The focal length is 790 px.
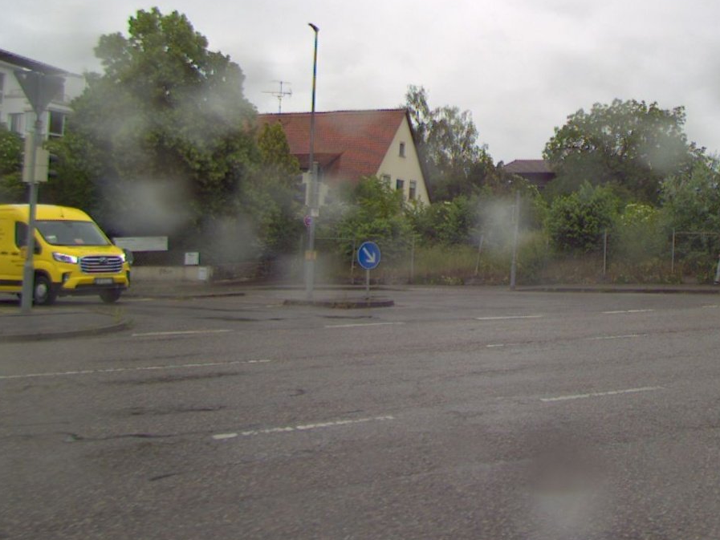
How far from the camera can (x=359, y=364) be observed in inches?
719

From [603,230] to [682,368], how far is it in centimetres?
2124

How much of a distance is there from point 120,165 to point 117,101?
2.52 meters

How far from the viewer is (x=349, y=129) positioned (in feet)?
179

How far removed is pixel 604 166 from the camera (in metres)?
71.3

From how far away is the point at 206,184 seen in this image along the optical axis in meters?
35.6

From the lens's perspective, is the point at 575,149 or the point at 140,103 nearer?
the point at 140,103

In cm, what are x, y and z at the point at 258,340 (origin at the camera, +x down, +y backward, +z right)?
(87, -1065, -129)

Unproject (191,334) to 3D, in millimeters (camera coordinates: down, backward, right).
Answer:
(809, -11121, -2210)

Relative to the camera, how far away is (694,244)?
26405 millimetres

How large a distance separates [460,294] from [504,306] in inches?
143

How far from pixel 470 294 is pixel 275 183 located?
23249mm

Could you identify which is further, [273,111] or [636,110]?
[636,110]

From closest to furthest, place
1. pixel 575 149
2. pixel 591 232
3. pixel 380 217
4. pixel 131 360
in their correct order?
pixel 131 360 < pixel 591 232 < pixel 380 217 < pixel 575 149

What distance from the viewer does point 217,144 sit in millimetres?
35160

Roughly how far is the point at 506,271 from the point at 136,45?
1794cm

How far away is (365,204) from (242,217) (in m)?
6.26

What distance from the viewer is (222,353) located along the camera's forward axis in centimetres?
920

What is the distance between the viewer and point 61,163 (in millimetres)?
38925

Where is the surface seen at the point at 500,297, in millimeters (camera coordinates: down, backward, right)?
(589, -17401, 3128)

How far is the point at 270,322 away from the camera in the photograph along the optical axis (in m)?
12.5

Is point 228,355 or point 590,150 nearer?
point 228,355

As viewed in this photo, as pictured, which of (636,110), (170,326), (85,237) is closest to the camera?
(170,326)
